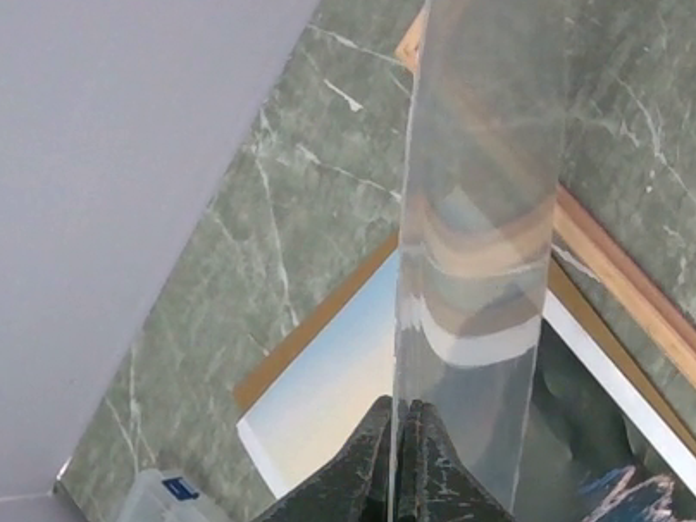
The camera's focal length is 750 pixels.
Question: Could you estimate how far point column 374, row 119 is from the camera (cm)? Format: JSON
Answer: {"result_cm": 63.1}

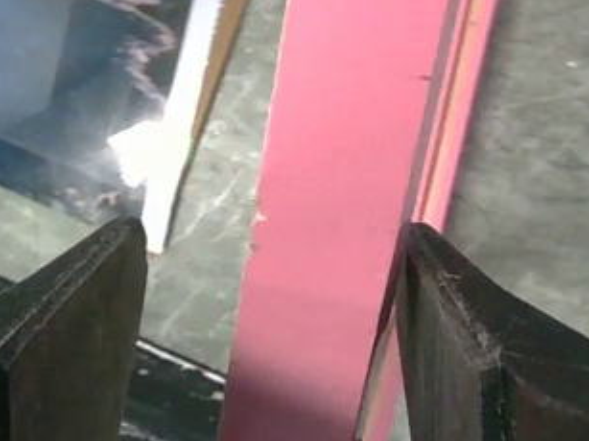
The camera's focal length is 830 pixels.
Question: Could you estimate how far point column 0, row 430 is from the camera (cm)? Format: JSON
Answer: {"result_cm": 7.9}

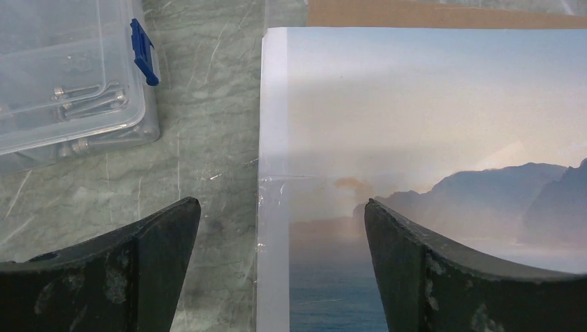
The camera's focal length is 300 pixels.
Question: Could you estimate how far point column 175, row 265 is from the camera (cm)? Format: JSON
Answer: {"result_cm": 12.0}

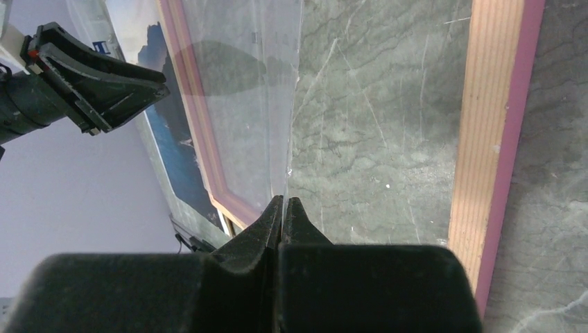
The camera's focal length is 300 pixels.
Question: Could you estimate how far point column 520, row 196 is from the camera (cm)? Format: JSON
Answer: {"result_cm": 12.7}

